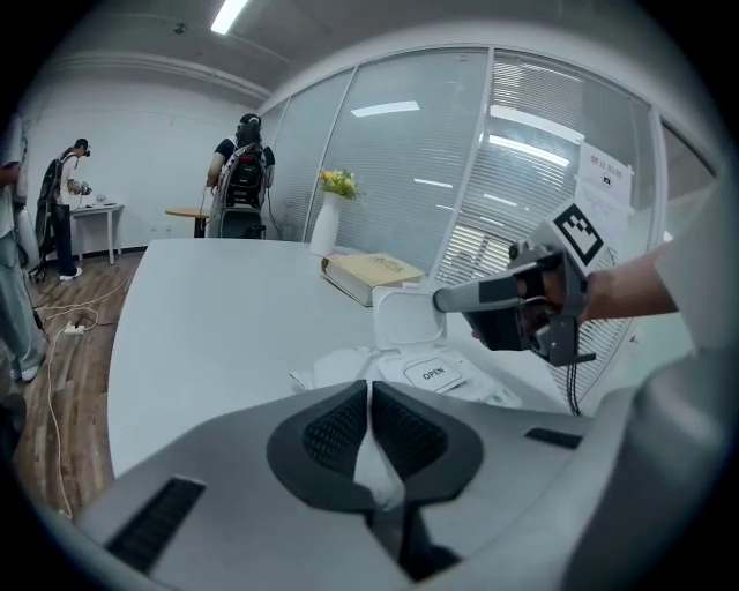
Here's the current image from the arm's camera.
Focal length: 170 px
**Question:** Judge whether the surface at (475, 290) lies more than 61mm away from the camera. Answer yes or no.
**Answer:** Yes

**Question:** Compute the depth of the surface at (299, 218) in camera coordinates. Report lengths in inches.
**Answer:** I'd say 56.5in.

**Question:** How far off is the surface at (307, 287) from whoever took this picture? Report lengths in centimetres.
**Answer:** It's 33.5cm away.

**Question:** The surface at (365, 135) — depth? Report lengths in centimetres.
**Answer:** Estimated at 96.0cm.

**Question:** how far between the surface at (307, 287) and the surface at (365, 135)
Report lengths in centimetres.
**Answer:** I get 126.9cm.

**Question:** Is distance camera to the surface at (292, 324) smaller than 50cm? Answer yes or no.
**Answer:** Yes

